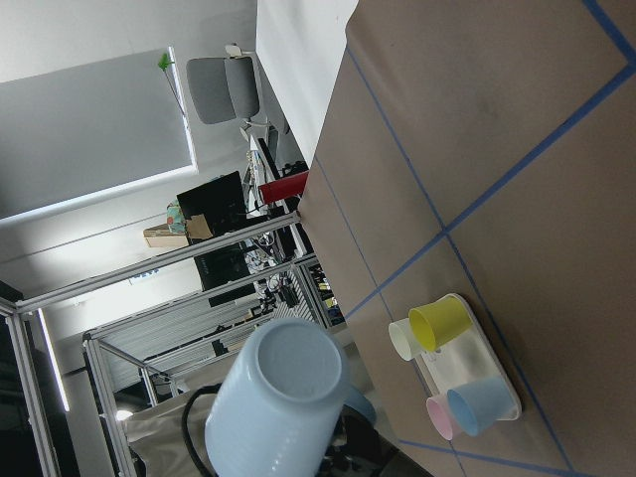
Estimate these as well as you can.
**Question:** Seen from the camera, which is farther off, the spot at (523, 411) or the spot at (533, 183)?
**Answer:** spot at (523, 411)

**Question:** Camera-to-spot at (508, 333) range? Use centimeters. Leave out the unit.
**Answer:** 69.1

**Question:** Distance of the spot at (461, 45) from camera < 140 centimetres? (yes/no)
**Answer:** yes

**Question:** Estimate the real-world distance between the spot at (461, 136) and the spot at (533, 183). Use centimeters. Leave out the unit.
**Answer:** 13.5

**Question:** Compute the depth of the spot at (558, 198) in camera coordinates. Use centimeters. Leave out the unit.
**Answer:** 51.6

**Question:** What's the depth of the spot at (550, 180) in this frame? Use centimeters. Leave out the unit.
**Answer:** 51.9

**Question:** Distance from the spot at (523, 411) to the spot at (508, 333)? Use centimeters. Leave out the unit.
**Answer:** 14.0

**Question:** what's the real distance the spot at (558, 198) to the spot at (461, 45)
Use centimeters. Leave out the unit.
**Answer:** 22.7

